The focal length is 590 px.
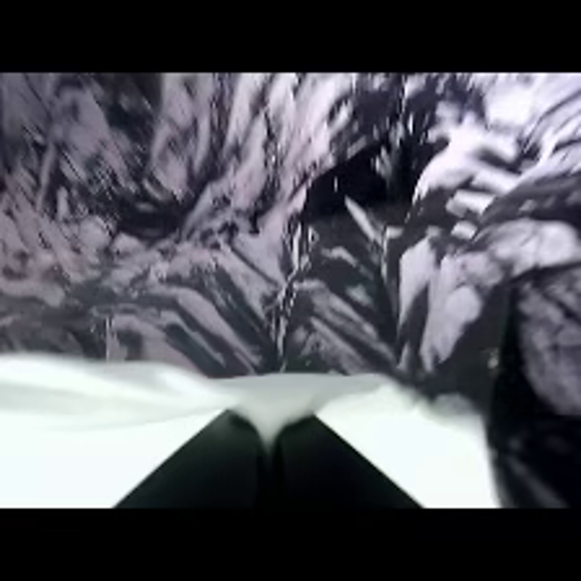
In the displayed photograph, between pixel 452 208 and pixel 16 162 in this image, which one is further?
pixel 16 162

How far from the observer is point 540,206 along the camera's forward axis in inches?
11.44

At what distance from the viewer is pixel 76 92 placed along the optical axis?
1.384ft

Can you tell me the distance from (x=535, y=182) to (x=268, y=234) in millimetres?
153

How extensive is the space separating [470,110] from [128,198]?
0.23 meters

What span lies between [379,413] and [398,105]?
177 millimetres

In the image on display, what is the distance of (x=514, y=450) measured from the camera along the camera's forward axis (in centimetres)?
32.4

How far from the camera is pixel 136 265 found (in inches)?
17.18

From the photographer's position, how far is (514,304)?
306 millimetres

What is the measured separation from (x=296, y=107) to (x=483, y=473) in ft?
0.77

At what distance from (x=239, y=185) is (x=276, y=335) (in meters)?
0.10

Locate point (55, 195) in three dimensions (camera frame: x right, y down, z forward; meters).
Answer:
(-0.152, -0.098, 0.458)

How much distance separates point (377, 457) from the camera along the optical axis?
0.37m

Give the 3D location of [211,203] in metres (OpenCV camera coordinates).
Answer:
(-0.027, -0.078, 0.389)

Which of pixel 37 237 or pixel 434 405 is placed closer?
pixel 434 405

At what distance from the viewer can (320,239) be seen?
1.166 feet

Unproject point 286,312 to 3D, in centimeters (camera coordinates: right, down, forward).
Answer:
(2.1, -0.7, 38.1)

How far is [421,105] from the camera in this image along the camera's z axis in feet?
1.02

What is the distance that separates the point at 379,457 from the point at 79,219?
279 millimetres

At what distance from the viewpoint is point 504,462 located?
0.33 meters
